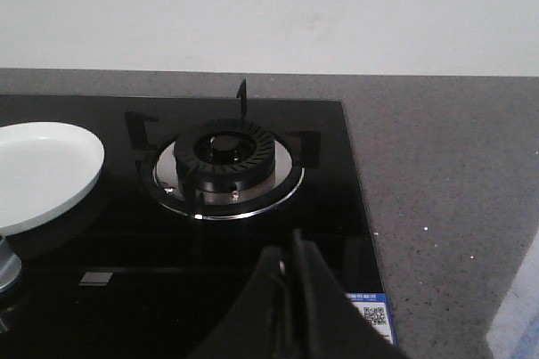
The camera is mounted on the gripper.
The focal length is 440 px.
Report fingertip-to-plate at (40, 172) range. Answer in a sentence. Right now, the plate at (40, 172) is 44.5 centimetres from the gripper tips.
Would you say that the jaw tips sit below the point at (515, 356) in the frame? No.
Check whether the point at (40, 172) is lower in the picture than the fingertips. No.
